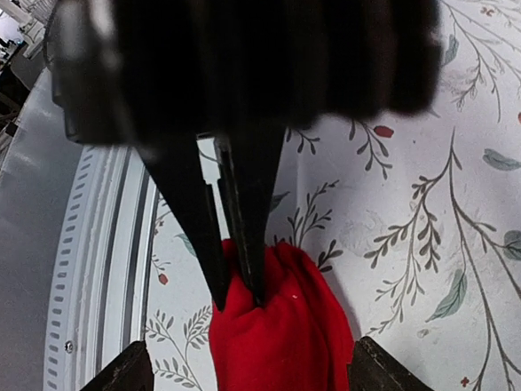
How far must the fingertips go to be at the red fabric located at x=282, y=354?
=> about 1.3 centimeters
